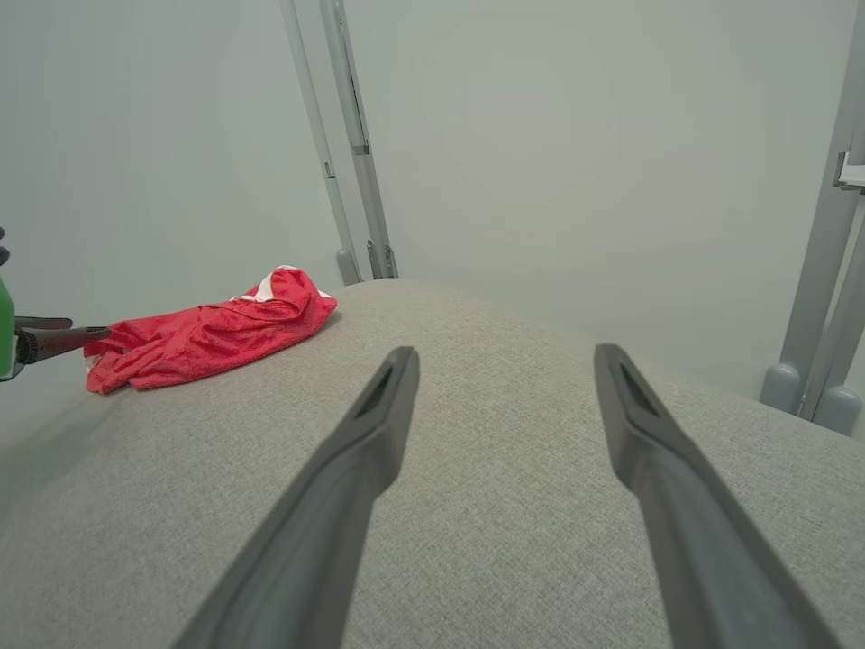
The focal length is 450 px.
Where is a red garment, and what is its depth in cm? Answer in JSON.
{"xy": [164, 350], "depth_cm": 43.4}
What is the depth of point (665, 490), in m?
0.072
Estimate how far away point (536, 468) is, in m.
0.278
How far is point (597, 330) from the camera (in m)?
0.795
